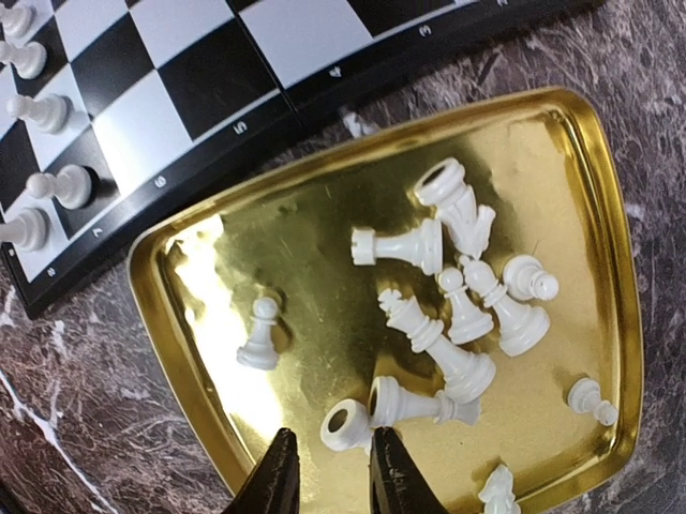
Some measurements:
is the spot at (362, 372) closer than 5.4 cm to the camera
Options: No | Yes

No

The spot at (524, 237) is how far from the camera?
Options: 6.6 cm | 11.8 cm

11.8 cm

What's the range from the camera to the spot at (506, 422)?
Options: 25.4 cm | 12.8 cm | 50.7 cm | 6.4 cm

12.8 cm

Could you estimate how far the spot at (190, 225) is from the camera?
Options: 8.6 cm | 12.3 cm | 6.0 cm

12.3 cm

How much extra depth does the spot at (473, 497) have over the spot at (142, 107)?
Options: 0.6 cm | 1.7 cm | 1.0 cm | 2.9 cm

2.9 cm

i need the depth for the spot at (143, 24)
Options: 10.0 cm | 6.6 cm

10.0 cm

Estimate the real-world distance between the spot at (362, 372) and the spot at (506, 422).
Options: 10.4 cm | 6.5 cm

6.5 cm

